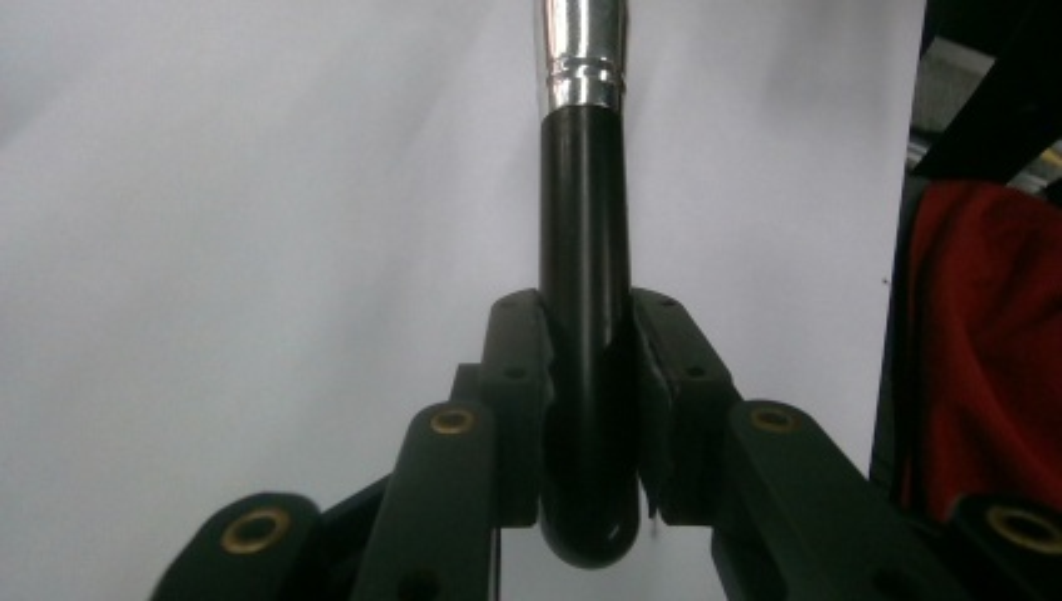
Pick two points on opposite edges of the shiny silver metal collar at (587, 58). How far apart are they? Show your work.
Real size ≈ 1.5 cm
Endpoints: (539, 58), (624, 58)
Size in the image = 624 - 539 = 85 px
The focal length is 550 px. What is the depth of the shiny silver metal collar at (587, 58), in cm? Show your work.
Distance from the camera = focal length × real size / size in the image = 550 × 1.5 / 85 = 9.7 cm
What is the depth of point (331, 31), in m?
0.20
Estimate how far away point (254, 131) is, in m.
0.18
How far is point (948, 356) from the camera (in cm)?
21.4
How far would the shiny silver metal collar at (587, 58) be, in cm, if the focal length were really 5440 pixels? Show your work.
Distance from the camera = focal length × real size / size in the image = 5440 × 1.5 / 85 = 96.0 cm
